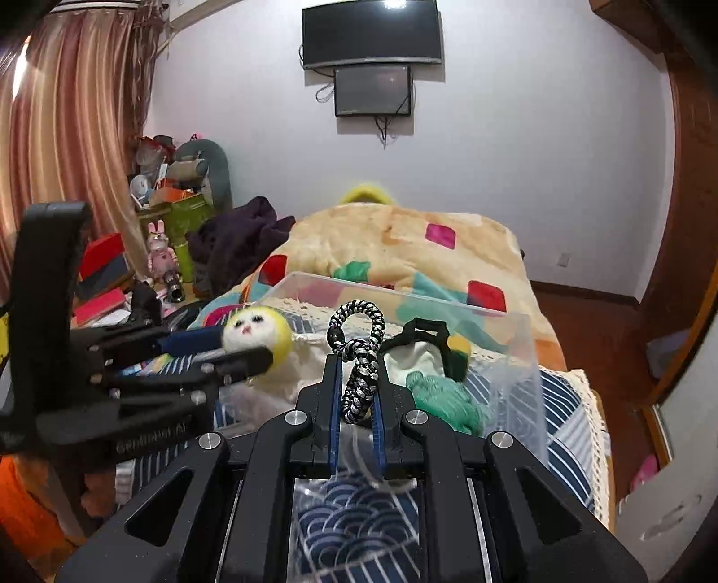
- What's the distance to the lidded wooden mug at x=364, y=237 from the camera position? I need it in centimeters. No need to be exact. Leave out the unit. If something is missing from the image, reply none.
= none
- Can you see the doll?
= yes
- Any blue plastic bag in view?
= no
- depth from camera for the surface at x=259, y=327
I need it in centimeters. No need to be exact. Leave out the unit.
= 17
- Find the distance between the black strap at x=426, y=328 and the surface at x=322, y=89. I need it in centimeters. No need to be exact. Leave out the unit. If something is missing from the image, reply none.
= 152
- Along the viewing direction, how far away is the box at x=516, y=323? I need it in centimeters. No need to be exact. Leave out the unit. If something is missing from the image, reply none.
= 23
